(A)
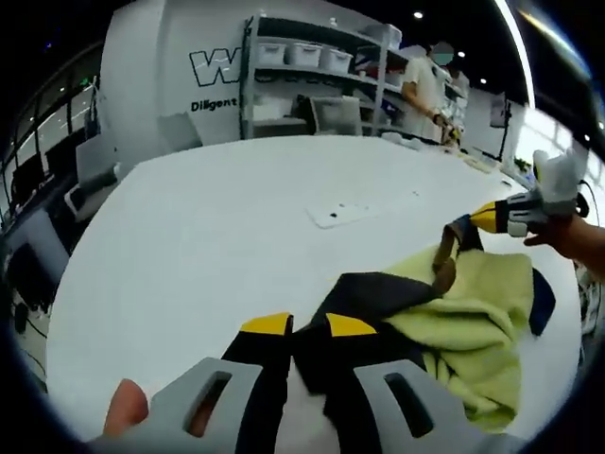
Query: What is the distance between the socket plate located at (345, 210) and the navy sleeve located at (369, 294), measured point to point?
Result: Just about 7.1 inches.
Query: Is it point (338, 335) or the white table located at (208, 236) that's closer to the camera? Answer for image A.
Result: It looks like point (338, 335) is nearer.
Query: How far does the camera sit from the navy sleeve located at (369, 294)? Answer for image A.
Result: 5.8 inches.
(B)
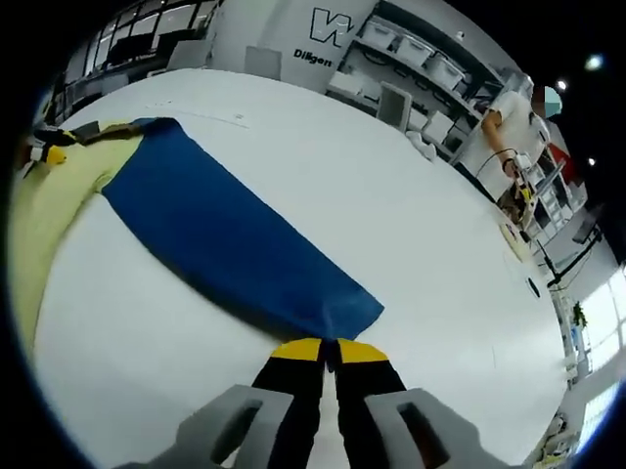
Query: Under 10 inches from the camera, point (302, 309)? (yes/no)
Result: Yes.
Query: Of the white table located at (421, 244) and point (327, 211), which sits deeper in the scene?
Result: That would be the white table located at (421, 244).
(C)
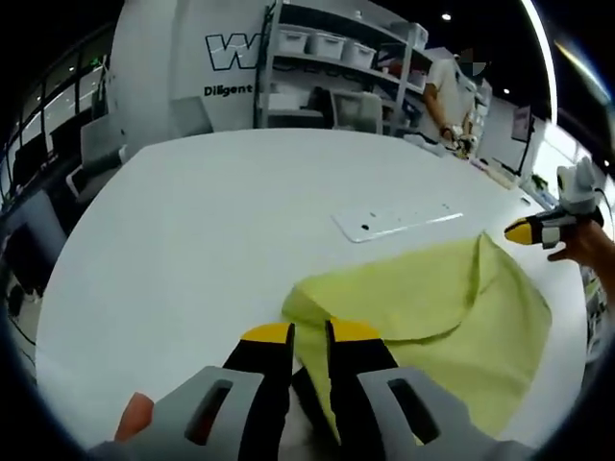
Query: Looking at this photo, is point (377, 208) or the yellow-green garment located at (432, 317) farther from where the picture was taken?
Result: Point (377, 208) sits farther back.
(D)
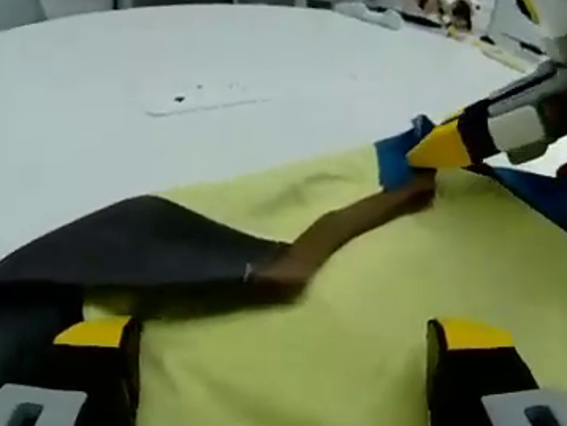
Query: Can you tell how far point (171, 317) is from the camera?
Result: Close to 5.2 inches.
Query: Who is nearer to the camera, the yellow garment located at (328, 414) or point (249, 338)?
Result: The yellow garment located at (328, 414) is the nearer one.
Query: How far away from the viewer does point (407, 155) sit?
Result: Around 9.3 inches.
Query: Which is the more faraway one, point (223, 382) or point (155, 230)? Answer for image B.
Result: Probably point (155, 230).
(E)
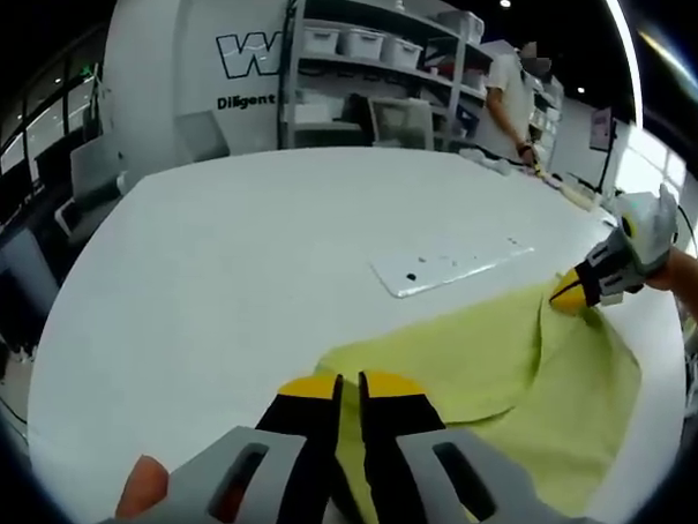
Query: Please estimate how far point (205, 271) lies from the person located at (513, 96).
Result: Just about 59.8 inches.
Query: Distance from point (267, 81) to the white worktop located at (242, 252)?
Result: Estimated: 86.5 inches.
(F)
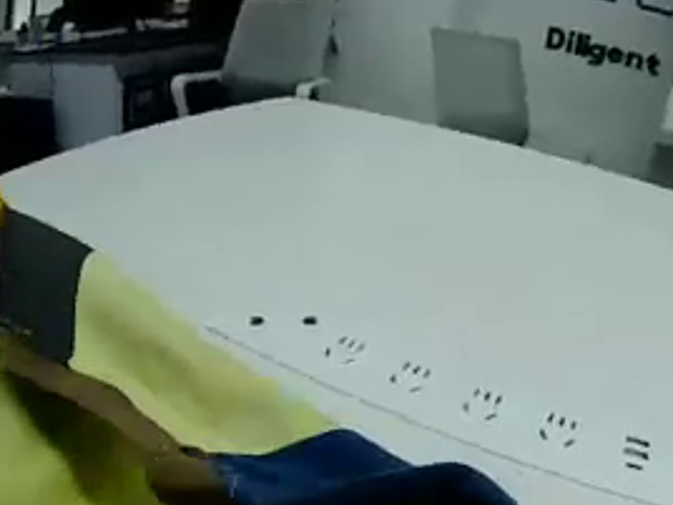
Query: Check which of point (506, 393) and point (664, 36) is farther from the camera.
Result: Point (664, 36) sits farther back.
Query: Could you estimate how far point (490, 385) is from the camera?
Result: About 10.7 inches.
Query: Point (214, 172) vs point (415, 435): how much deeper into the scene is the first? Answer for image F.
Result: by 13.1 inches
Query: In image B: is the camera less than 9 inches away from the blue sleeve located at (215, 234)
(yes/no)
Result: Yes.
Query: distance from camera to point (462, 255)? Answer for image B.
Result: 12.0 inches, roughly.
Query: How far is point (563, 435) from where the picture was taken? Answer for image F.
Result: Approximately 9.2 inches.
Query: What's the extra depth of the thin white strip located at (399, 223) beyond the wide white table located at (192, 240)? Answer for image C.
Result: My estimate is 2.9 inches.
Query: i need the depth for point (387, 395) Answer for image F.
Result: Around 10.5 inches.
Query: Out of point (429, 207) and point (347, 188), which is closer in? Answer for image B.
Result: Closer: point (347, 188)
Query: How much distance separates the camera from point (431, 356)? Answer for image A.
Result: Around 4.5 inches.
